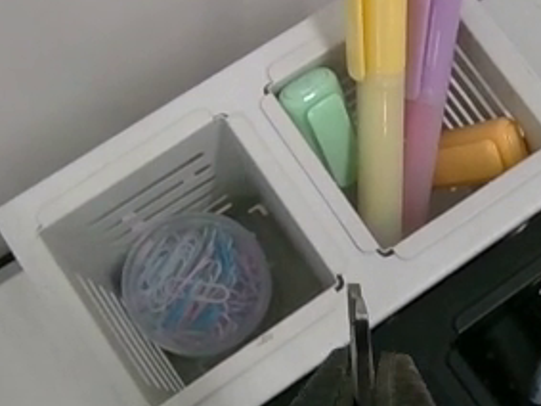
Which one's further back, pixel (119, 94) or pixel (503, 140)?
pixel (119, 94)
Estimate the camera's range to pixel (234, 108). Give it in cm. Just the number.
27.5
From where the camera stands, is pixel (387, 60) or pixel (117, 66) closer?
pixel (387, 60)
Work out how far pixel (281, 62) is from the camera's viewpoint. Give it in cm. Just the number.
27.8
Pixel (113, 351) is how far from the camera, in cm? Just the number.
25.3
